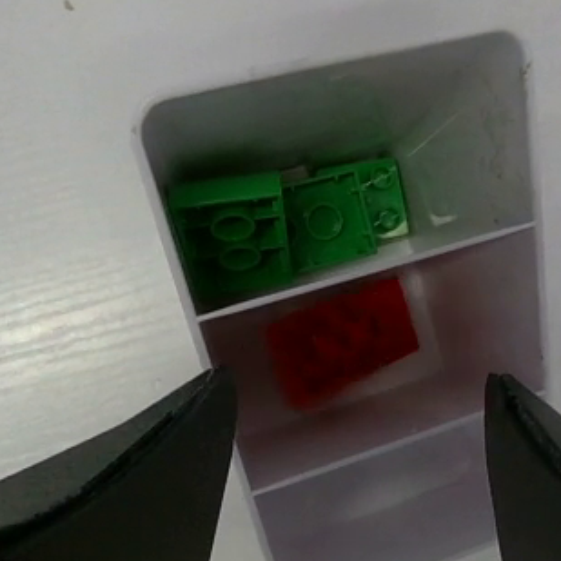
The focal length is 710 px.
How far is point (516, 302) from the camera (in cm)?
21.5
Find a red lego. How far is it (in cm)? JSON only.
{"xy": [325, 347], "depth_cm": 24.5}
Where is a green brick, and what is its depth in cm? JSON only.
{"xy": [229, 222], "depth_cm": 21.8}
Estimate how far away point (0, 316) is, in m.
0.263
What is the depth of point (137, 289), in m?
0.275
